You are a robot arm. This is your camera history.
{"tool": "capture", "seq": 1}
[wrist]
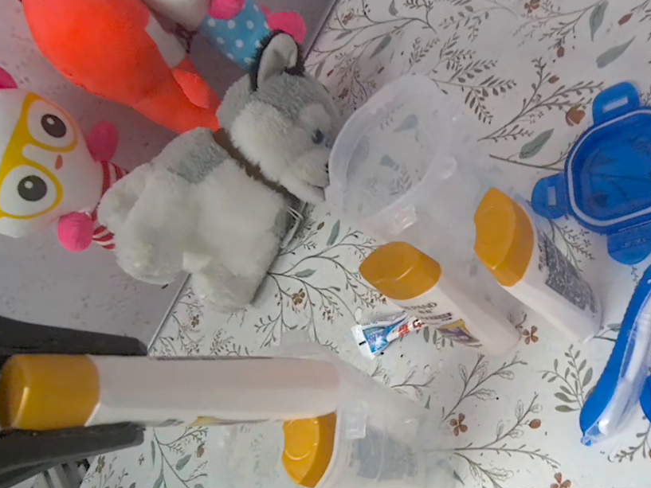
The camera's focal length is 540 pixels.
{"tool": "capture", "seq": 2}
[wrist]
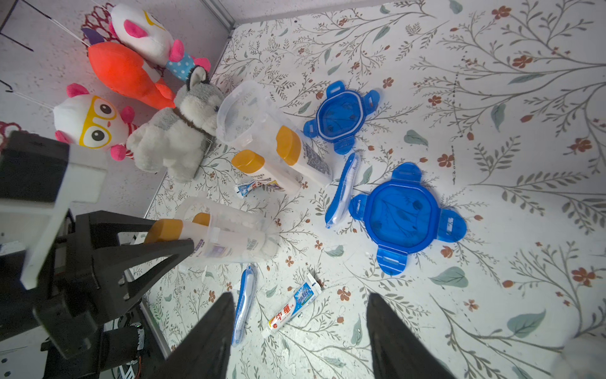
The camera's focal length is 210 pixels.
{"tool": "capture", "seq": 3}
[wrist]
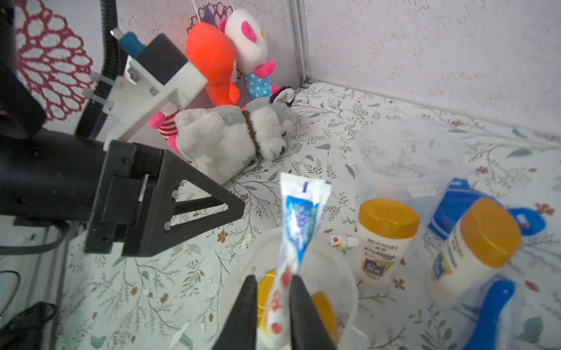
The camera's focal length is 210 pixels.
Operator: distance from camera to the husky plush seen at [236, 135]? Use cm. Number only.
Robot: 36.8
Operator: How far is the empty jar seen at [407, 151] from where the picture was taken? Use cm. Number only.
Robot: 18.6
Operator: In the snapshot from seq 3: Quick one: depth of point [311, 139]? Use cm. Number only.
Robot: 44.4
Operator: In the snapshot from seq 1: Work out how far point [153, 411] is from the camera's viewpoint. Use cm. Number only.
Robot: 21.8
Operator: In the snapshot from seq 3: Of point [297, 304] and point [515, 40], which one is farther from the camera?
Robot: point [515, 40]
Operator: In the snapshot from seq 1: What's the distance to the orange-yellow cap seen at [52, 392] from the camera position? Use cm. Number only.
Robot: 20.0
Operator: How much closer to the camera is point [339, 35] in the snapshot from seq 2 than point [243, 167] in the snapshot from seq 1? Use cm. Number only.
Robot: 13.5
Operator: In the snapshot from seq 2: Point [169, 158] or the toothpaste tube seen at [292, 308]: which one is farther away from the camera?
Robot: point [169, 158]
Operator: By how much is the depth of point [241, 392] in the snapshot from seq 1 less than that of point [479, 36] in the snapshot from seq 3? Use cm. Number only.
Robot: 10.8
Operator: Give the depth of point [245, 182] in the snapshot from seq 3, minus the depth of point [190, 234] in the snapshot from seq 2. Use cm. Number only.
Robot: 17.6
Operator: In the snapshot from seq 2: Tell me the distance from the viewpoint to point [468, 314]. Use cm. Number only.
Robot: 21.4
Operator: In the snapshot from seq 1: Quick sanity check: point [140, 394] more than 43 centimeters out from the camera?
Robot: nope
